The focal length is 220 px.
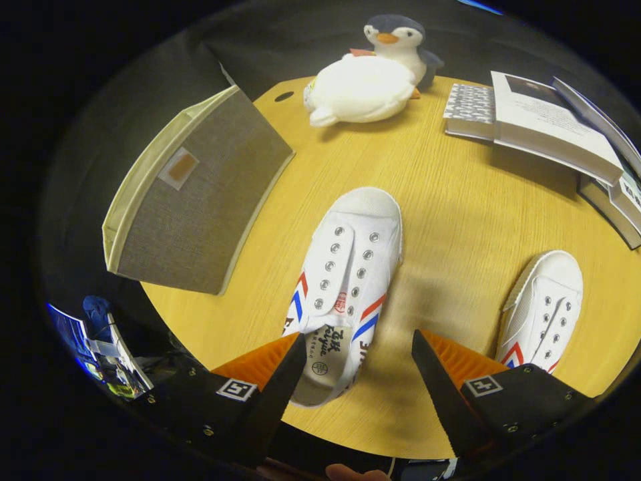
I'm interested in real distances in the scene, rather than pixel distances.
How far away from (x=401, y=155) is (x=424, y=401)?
1.194 ft

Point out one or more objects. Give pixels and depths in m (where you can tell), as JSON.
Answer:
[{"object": "plush penguin", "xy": [369, 77]}, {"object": "grey fabric storage box", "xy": [192, 194], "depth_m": 0.205}, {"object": "white canvas shoe", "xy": [344, 287]}, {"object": "wooden table", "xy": [459, 200], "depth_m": 0.223}]

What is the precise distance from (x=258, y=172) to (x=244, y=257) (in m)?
0.141

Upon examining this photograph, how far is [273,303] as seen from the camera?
10.56 inches

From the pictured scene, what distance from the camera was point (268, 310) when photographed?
267 mm

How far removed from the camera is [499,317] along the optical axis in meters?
0.157

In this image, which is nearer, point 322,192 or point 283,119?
point 322,192

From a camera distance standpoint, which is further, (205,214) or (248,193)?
(248,193)

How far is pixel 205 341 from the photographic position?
29.7 cm

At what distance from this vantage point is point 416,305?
201 millimetres

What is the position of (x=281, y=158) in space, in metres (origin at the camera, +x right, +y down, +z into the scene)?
(-0.065, -0.146, 0.319)

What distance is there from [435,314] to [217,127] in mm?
328

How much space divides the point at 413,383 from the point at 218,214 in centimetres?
31.5

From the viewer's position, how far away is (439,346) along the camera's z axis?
101 mm

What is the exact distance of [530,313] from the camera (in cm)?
11.2

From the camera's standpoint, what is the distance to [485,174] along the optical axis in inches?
8.63

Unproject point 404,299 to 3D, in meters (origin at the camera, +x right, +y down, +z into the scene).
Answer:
(0.086, 0.071, 0.209)

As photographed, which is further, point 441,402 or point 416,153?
point 416,153
